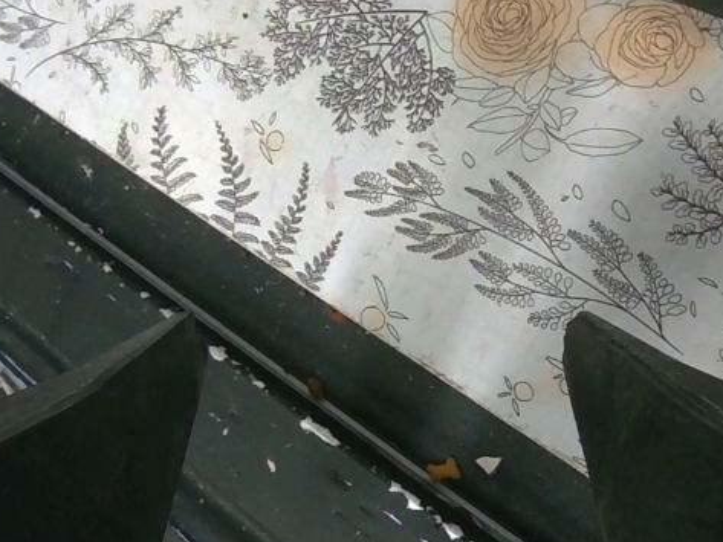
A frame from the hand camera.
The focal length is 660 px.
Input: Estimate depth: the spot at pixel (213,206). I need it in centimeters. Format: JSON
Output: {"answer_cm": 24.3}
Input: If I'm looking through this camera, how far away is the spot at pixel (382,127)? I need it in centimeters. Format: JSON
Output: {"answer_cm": 21.5}
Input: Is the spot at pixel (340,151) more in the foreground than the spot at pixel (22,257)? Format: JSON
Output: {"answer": true}
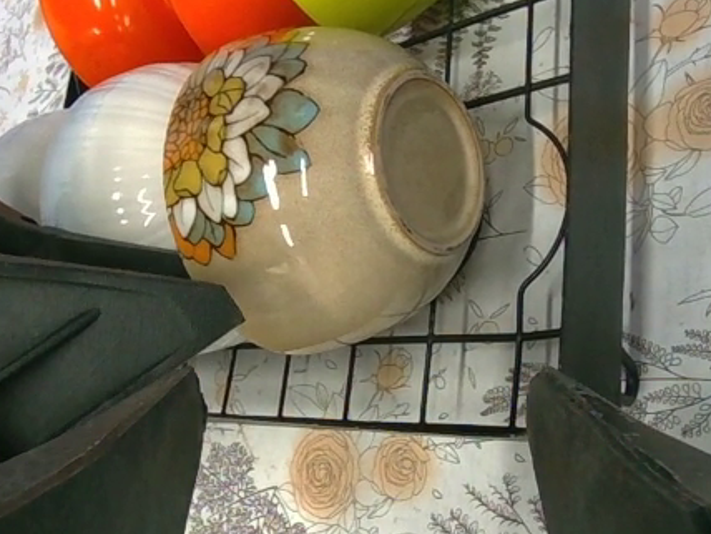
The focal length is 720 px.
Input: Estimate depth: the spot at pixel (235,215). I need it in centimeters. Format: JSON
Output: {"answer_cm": 20.9}
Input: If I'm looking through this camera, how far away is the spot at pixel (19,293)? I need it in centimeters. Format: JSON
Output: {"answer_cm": 18.3}
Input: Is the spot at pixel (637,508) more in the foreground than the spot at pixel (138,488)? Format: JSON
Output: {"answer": true}
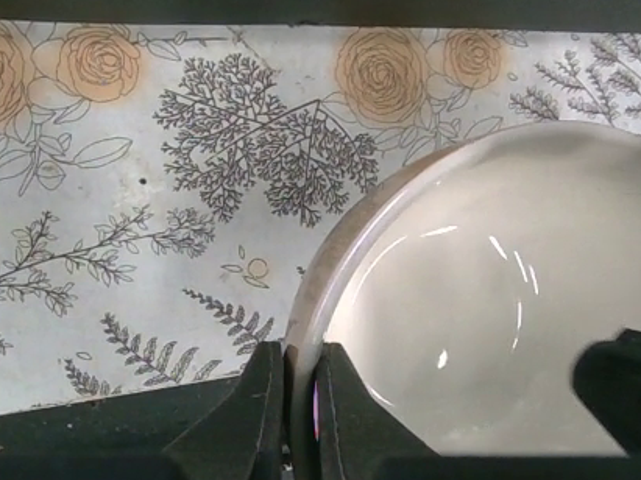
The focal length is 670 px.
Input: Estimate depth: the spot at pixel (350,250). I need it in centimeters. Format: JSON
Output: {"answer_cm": 12.7}
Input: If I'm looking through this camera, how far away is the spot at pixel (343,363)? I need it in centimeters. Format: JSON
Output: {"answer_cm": 12.4}
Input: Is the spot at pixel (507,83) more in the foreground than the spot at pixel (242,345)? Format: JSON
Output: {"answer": false}
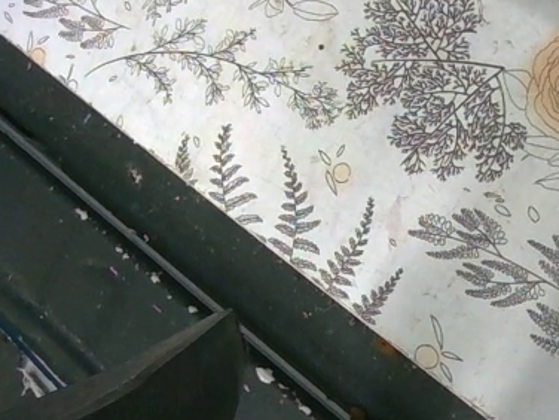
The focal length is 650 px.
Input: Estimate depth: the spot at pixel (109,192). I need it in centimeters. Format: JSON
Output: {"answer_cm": 29.5}
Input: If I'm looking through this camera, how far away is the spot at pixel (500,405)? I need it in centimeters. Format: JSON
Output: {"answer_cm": 18.8}
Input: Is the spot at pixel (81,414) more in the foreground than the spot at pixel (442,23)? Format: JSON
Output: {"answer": true}
